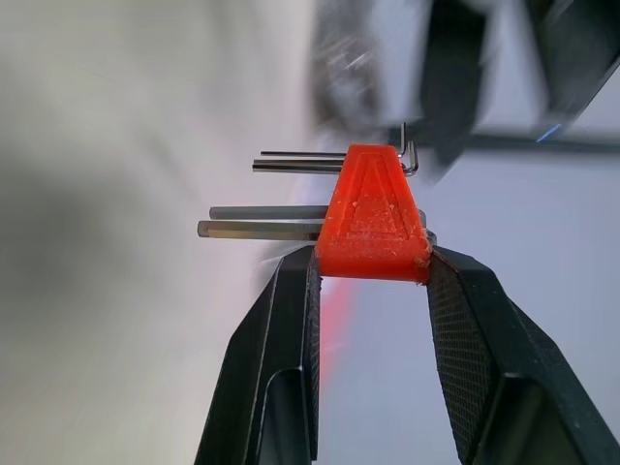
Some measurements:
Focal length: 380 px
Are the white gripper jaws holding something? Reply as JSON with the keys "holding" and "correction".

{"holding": true, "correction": "The gripper jaws are black, not white."}

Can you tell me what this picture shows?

A gripper is holding an orange-red, wedge-shaped holder with several metal hex keys sticking out of it, in front of a blurry pale background.

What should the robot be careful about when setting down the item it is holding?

Keep a firm grip on the plastic holder and lower it slowly so the metal keys sticking out don't knock against anything.

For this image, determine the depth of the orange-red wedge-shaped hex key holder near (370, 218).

about 0.100 meters

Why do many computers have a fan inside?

The fan moves air over the hot parts to keep them from overheating.

